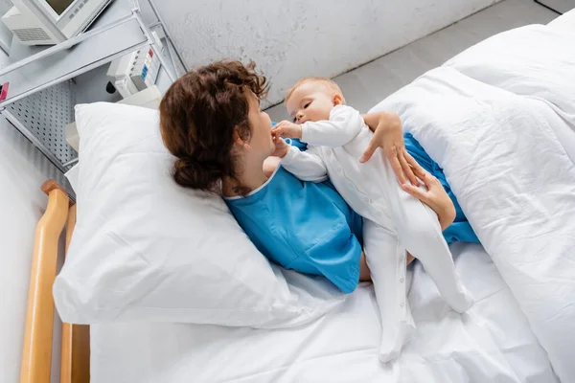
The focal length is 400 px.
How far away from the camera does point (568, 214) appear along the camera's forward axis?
0.88m

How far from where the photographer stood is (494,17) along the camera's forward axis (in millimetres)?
2332

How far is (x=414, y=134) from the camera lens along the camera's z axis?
44.5 inches

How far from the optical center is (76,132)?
54.6 inches

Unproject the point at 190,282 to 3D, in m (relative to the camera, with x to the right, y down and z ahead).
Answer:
(-0.19, 0.18, 0.78)

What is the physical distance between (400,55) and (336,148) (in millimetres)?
1476

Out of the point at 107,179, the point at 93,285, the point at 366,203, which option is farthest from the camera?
the point at 366,203

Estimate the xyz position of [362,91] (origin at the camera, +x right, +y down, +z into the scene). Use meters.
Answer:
(0.40, -0.54, 2.14)

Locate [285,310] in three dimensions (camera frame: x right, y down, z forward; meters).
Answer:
(-0.01, 0.26, 0.86)

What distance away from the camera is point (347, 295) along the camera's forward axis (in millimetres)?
958

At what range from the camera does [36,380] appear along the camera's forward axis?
76cm

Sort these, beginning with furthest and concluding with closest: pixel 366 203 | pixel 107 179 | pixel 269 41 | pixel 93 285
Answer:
1. pixel 269 41
2. pixel 366 203
3. pixel 107 179
4. pixel 93 285

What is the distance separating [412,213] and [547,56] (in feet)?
2.10

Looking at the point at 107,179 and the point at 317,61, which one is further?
the point at 317,61

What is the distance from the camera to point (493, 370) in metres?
0.78

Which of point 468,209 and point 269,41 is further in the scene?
point 269,41

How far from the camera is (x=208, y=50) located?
1.92 m

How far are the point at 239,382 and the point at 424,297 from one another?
46 centimetres

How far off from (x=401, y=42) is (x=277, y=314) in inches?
76.7

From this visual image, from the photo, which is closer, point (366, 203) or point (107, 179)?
point (107, 179)

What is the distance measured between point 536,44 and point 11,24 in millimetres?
1659

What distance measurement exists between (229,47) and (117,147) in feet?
3.96

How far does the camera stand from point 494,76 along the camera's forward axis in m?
1.12
